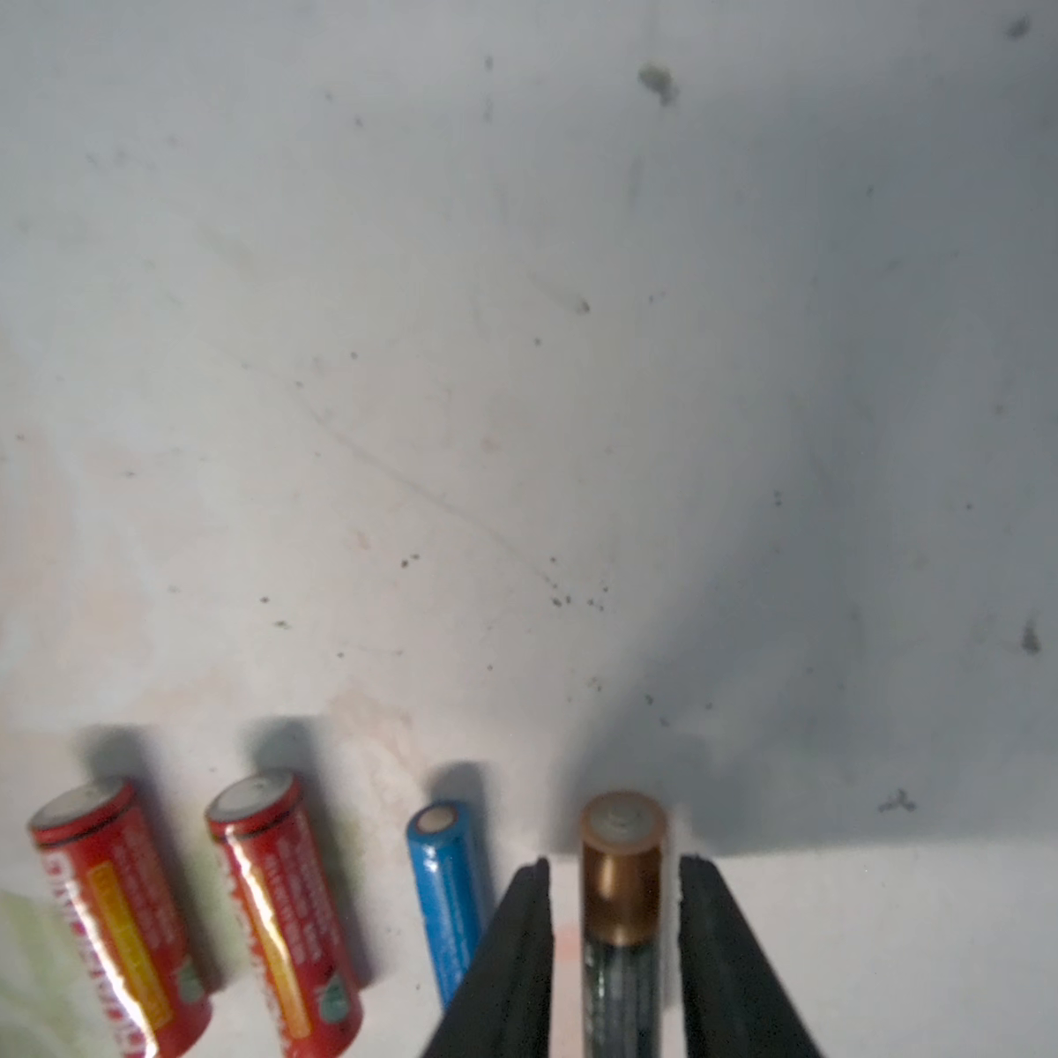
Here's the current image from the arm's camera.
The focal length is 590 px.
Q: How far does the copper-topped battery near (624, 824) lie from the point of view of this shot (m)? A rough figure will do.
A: The camera is separated from the copper-topped battery near (624, 824) by 0.09 m.
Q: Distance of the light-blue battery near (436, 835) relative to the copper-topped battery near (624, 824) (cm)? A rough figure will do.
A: The copper-topped battery near (624, 824) and the light-blue battery near (436, 835) sit about 3 cm from each other.
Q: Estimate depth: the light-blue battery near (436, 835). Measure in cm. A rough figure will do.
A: The z-distance from the camera to the light-blue battery near (436, 835) is 10 cm.
